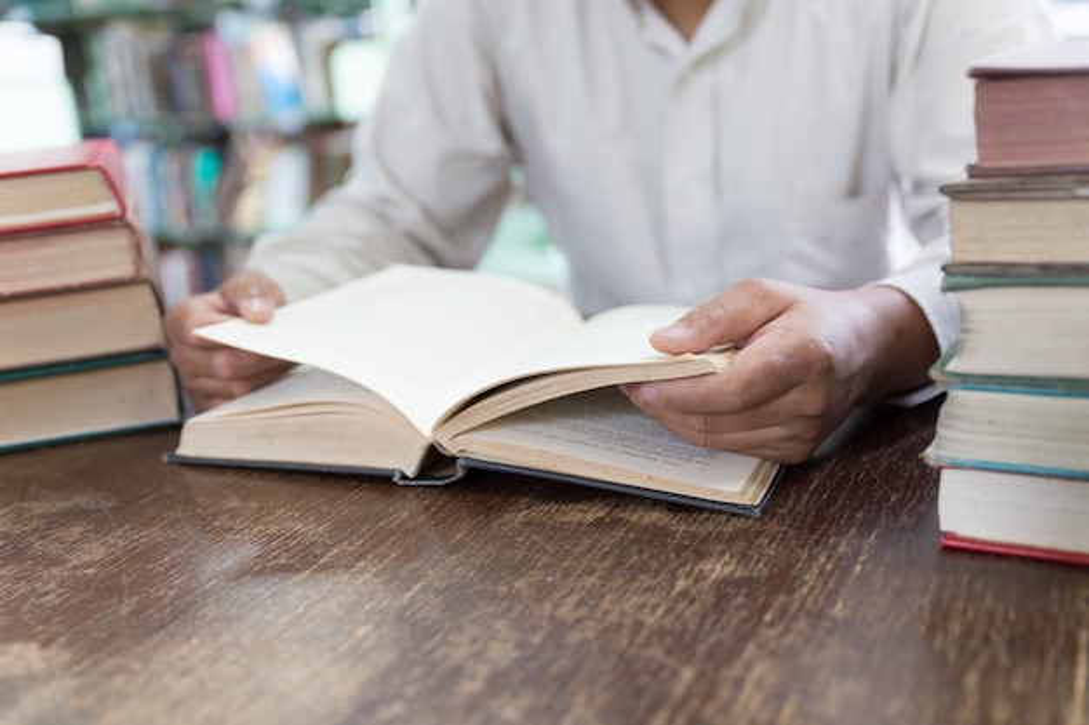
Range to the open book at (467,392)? 78.3 cm
